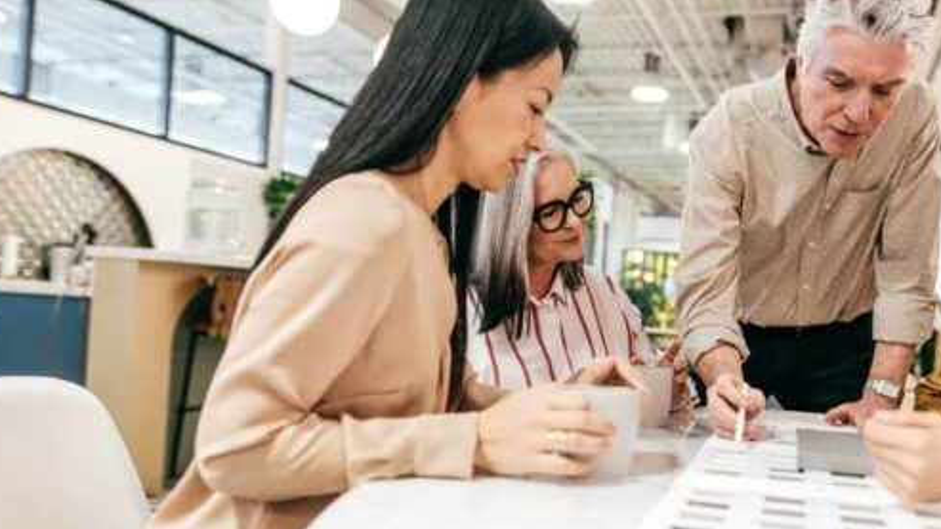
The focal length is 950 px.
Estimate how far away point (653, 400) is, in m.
1.384
